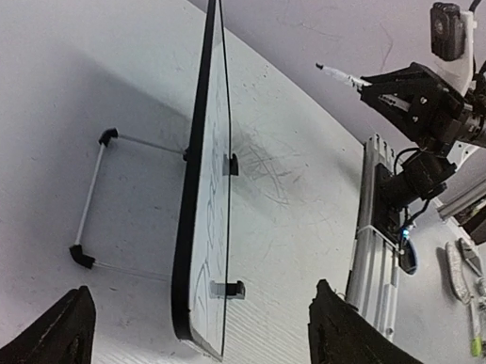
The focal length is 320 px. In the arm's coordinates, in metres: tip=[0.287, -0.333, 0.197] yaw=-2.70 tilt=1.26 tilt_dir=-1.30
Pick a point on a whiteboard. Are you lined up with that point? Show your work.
Whiteboard: pixel (194, 227)
Going straight down, the gripper lands at: (196, 309)
Error right in the image: about -0.006 m
Error up in the image: about 0.028 m
Image right, in the arm's axes = (cos(yaw), sin(yaw)) = (cos(-2.70), sin(-2.70)) = (-0.904, -0.427)
Image up, in the arm's axes = (-sin(yaw), cos(yaw)) = (0.427, -0.904)
Move = error right * image right + error up * image up = -0.006 * (-0.904, -0.427) + 0.028 * (0.427, -0.904) = (0.017, -0.023) m
Goal = tip + move = (0.287, -0.333) + (0.017, -0.023) = (0.304, -0.356) m
Length of the move = sqrt(0.017^2 + (-0.023)^2) = 0.029 m
Lined up (within 0.02 m)? 0.029 >= 0.02, so no
